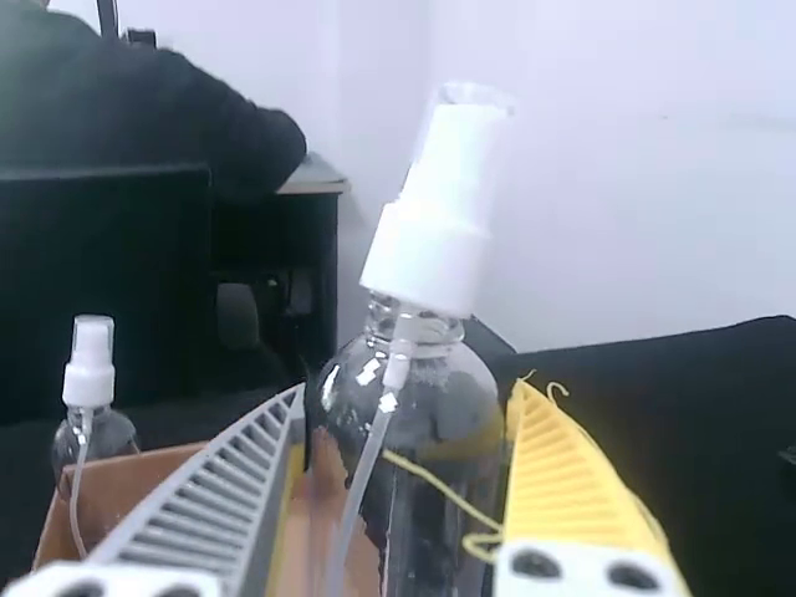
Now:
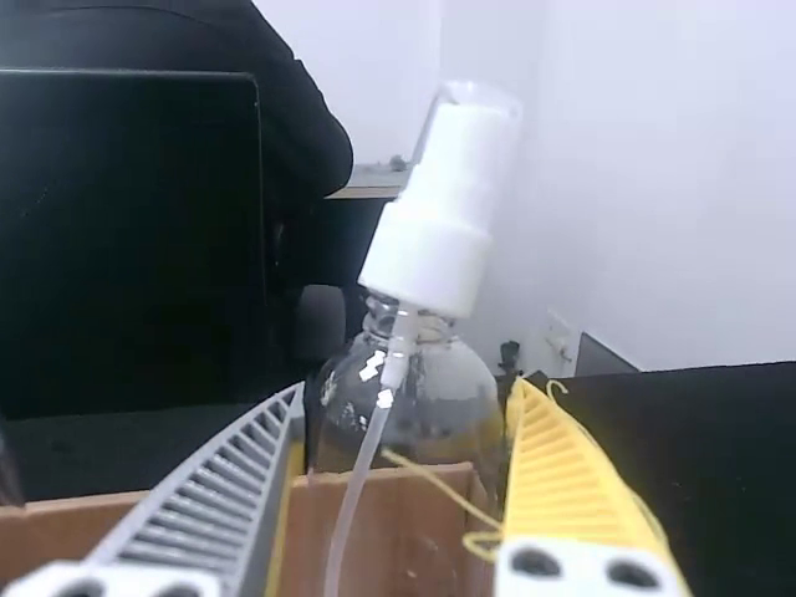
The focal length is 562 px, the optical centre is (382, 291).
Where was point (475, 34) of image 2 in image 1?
[368, 51]
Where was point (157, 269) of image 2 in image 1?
[122, 303]
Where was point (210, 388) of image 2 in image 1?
[163, 385]
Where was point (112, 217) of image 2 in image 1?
[89, 269]
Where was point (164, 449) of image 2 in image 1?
[160, 432]
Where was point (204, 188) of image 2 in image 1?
[157, 245]
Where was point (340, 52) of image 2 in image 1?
[246, 62]
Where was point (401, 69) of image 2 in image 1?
[303, 79]
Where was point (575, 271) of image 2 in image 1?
hidden
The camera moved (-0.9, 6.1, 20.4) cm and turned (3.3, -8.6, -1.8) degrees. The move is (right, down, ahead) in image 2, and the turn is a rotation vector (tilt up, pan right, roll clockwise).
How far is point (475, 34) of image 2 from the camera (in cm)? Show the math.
Match in image 1: (368, 51)
Lens distortion: small
Without the rotation = (368, 51) rotated by (-3.3, 8.6, 1.8) degrees = (459, 88)
Parallax in y = 88 - 34 = 54 px
Pixels from centre = 88 - 291 = -203 px
Depth = (focal length * move down - pixels from centre * move ahead) / parallax = (562 * 6.1 - (-203) * 20.4) / 54 = (3428.2 - (-4141.2)) / 54 = 7569.4 / 54 = 140.2 cm
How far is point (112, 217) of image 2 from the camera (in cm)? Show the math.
Match in image 1: (89, 269)
Lens distortion: small
Without the rotation = (89, 269) rotated by (-3.3, 8.6, 1.8) degrees = (190, 294)
Parallax in x = 190 - 112 = 78 px
Pixels from centre = 190 - 382 = -192 px
Depth = (focal length * move right - pixels from centre * move ahead) / parallax = (562 * (-0.9) - (-192) * 20.4) / 78 = (-505.8 - (-3916.8)) / 78 = 3411 / 78 = 43.7 cm
